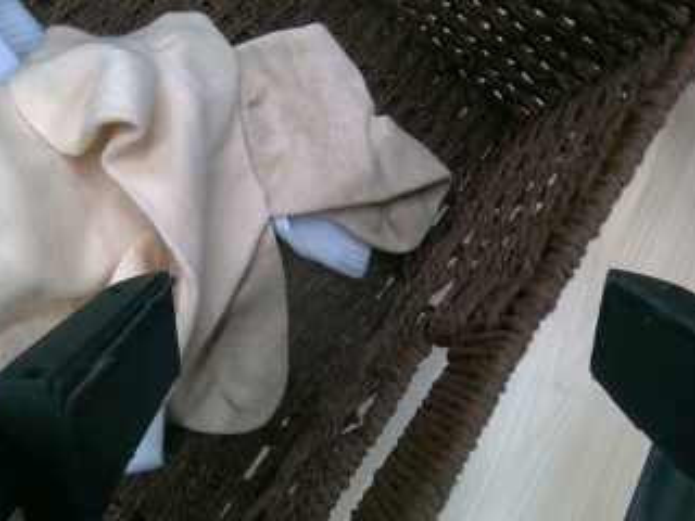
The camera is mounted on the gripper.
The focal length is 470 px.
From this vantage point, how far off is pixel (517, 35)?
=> Approx. 8.6 inches
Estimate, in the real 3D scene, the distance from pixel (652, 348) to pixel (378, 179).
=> Approx. 5.7 inches
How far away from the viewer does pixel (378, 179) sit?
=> Approx. 8.2 inches
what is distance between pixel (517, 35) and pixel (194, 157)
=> Approx. 6.4 inches
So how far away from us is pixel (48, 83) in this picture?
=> Approx. 5.7 inches
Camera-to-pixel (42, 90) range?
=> Approx. 5.7 inches
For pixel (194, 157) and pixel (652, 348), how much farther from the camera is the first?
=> Approx. 2.8 inches
